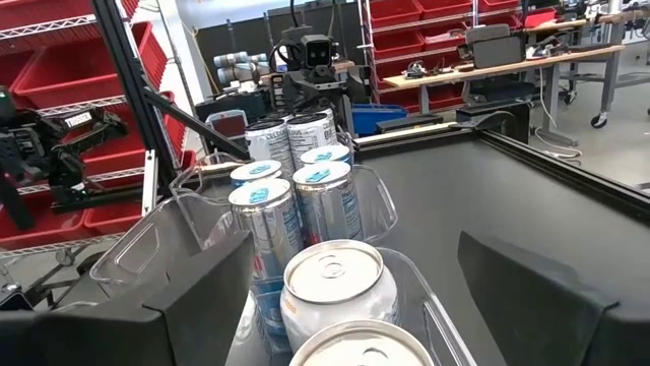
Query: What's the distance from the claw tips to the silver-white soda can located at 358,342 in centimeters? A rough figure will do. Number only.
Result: 5
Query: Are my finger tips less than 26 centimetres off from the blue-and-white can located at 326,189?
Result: Yes
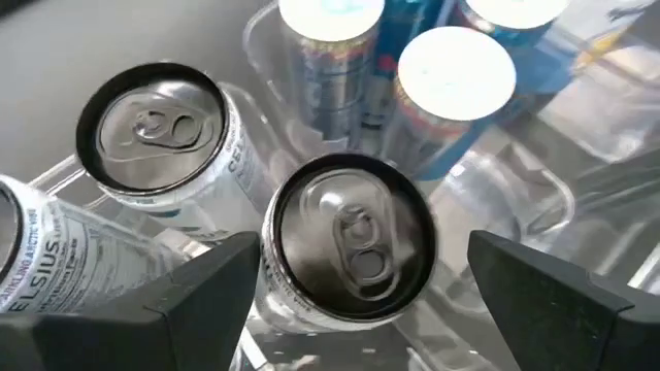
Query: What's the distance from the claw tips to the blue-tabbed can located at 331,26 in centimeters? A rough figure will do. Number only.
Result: 11
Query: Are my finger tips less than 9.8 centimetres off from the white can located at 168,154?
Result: Yes
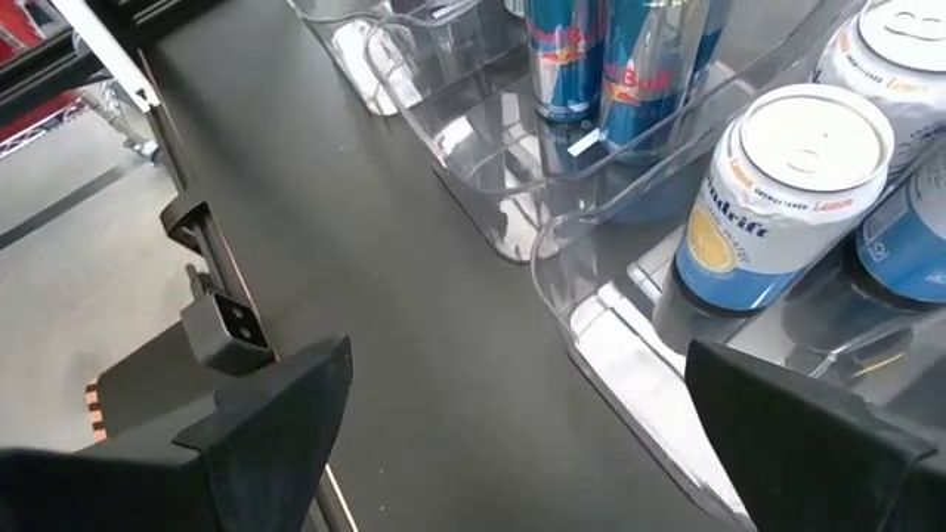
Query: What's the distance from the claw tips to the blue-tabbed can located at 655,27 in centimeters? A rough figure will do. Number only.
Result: 22
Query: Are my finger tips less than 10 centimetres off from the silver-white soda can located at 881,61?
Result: No
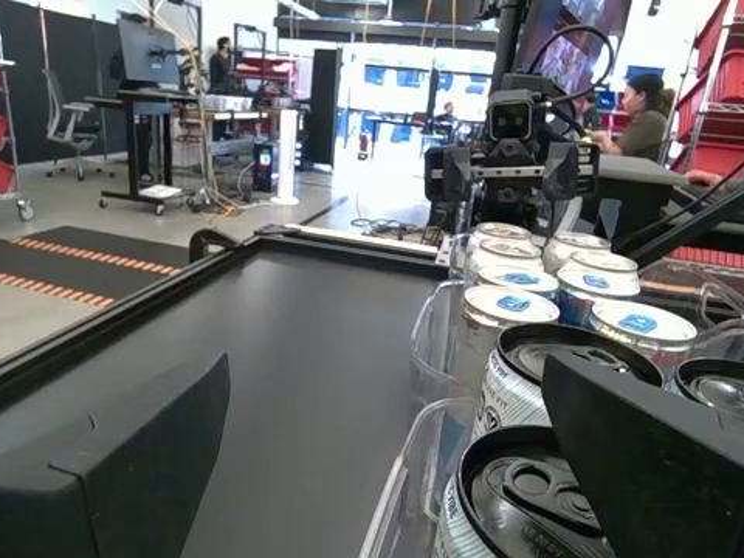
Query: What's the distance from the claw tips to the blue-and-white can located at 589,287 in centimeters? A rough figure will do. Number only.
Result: 25
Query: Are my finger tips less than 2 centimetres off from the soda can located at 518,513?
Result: No
